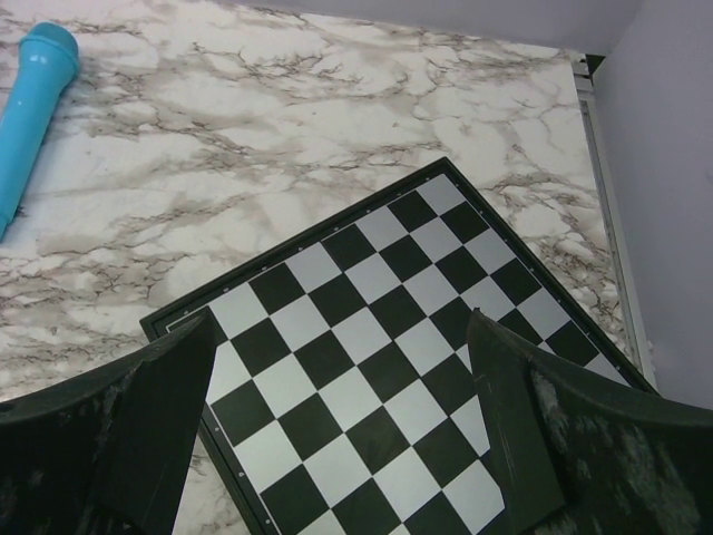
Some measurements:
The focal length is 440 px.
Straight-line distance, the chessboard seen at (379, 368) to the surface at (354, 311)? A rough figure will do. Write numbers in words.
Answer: Fifty millimetres.
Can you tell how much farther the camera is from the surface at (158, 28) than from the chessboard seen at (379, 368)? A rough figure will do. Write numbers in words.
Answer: One hundred sixty-five millimetres.
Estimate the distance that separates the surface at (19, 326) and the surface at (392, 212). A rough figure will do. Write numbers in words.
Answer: Three hundred twenty-five millimetres.
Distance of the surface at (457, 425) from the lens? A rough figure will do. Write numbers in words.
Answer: Three hundred twenty-nine millimetres.
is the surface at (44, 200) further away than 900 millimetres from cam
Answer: No.
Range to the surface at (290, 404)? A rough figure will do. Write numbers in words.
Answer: Three hundred twenty-three millimetres.
